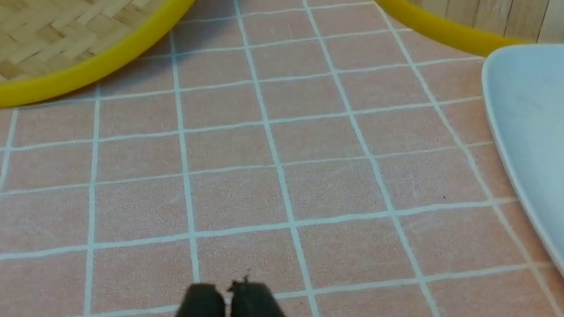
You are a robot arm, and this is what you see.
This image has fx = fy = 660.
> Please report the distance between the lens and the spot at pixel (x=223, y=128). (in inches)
14.1 in
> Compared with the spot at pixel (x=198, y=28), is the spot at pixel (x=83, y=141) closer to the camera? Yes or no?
Yes
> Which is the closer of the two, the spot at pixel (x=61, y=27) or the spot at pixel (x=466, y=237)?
The spot at pixel (x=466, y=237)
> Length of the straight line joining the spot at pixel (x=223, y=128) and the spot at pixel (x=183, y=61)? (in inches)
2.8 in
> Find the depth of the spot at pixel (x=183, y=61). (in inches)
15.9 in
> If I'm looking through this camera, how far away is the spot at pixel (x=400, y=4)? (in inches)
17.2 in
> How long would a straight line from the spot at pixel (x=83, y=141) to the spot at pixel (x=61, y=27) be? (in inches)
3.2 in
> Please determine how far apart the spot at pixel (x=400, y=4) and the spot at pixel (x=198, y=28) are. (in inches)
5.1 in
